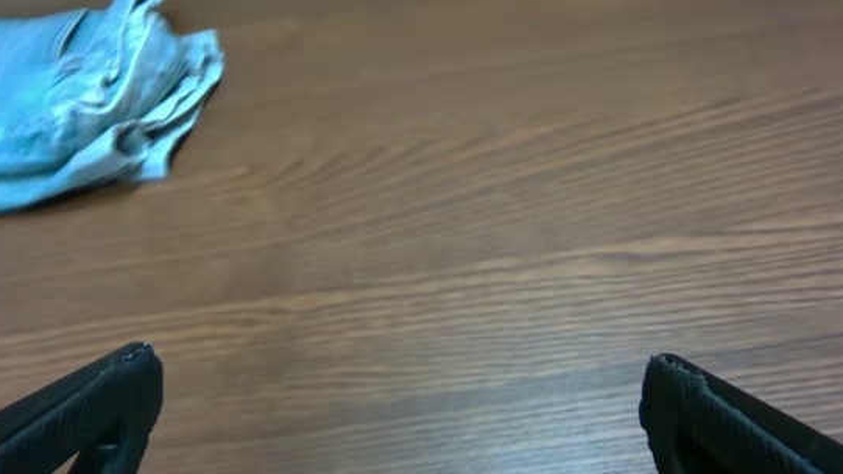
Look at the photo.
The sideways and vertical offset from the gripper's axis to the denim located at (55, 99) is 270 millimeters to the left and 32 millimeters down.
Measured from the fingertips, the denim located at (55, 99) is 411 millimeters away.
